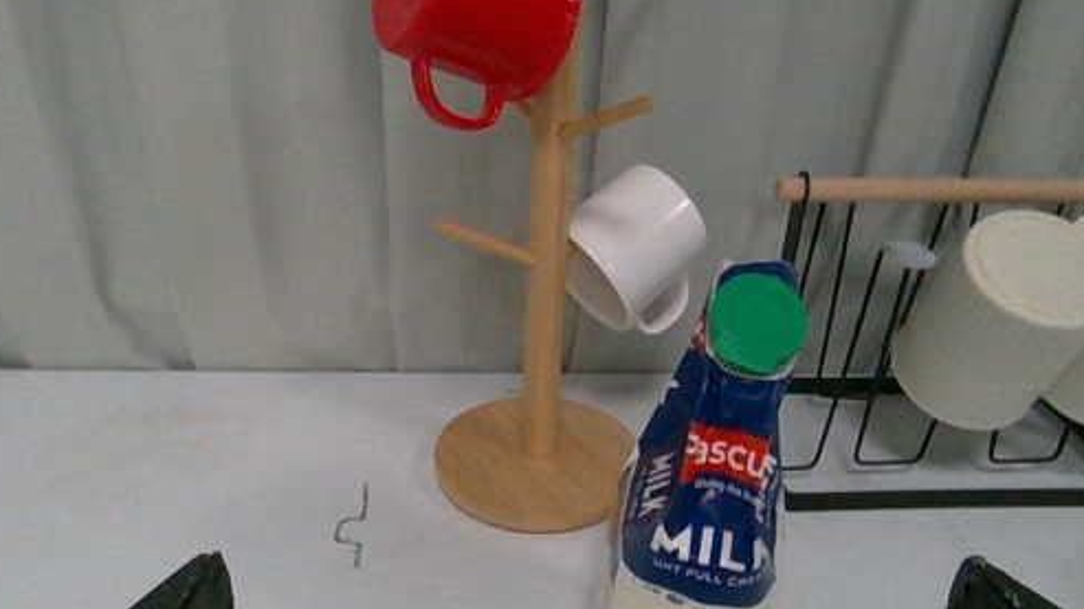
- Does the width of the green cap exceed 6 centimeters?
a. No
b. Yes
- a. No
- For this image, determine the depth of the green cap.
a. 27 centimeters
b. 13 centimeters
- a. 27 centimeters
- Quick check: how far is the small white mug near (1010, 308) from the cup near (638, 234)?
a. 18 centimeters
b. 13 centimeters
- a. 18 centimeters
